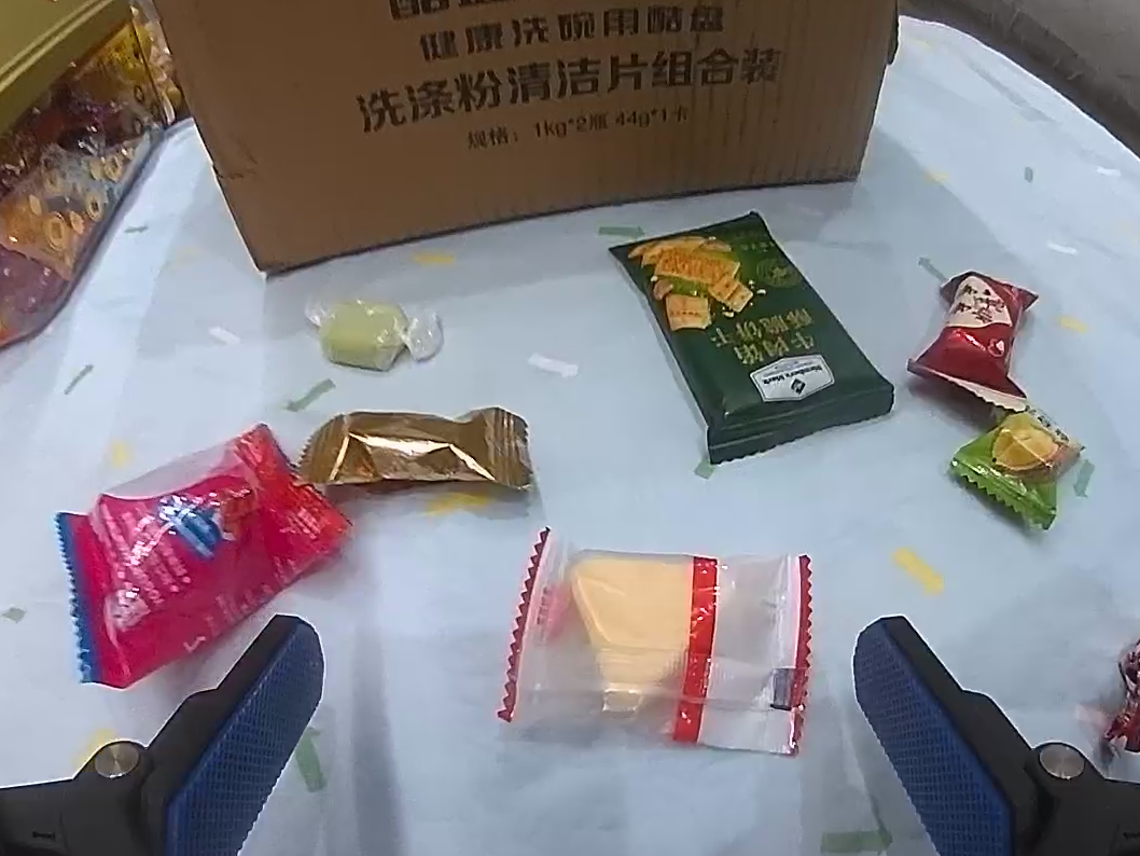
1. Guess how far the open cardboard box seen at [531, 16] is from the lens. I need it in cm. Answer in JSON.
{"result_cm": 15.9}
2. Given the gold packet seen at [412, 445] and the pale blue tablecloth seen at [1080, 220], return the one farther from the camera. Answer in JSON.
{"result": "pale blue tablecloth"}
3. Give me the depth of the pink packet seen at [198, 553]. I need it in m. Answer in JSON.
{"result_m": 0.119}
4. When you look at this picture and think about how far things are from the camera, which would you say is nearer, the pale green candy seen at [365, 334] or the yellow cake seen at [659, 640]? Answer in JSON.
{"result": "yellow cake"}
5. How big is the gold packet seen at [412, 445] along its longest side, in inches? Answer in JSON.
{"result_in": 2.2}
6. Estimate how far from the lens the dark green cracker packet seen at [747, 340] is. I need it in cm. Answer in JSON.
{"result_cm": 16.7}
